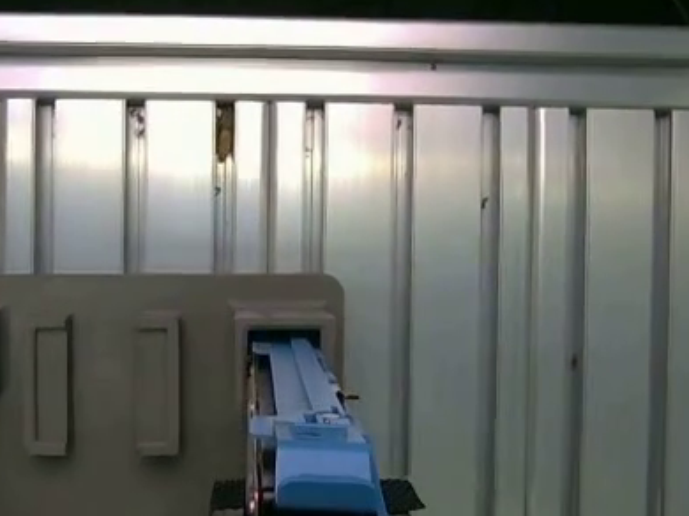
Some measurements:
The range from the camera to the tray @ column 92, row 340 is 0.291 meters.
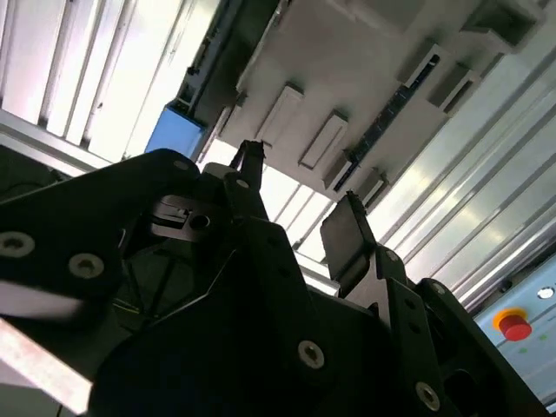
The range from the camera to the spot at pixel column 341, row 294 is 0.123 meters.
